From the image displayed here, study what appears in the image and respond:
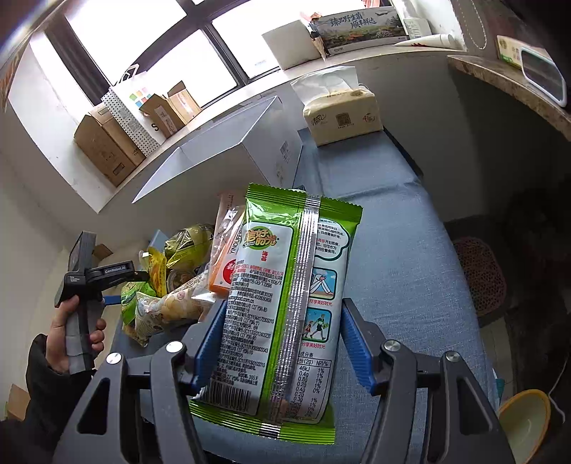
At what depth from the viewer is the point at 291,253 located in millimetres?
121

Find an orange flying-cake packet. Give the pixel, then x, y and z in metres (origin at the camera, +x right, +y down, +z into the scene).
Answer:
(228, 246), at (-0.052, -0.001, 0.211)

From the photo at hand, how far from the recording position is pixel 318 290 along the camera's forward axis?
11.2 centimetres

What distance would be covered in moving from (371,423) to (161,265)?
1.051 ft

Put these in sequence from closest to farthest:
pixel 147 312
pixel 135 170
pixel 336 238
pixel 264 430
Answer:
1. pixel 264 430
2. pixel 336 238
3. pixel 147 312
4. pixel 135 170

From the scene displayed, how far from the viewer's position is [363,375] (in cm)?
7.0

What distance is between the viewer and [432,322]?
14.3cm

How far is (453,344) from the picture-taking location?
0.402ft

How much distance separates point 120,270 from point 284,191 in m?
0.280

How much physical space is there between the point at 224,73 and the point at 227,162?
36.79 inches

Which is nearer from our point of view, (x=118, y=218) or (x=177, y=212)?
(x=177, y=212)

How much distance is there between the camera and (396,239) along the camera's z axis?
8.13 inches

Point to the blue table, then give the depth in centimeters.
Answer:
[385, 221], 22.5 centimeters

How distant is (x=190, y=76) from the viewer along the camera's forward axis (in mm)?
787

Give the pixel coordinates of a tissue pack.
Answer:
(342,114)

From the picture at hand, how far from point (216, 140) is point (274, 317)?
1.522ft

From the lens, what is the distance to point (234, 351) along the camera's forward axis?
0.095 metres

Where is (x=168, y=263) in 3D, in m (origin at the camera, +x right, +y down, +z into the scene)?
(-0.147, 0.022, 0.259)

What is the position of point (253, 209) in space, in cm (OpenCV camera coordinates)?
(-1.7, -2.3, 13.4)

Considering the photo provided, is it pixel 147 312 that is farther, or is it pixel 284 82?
pixel 284 82
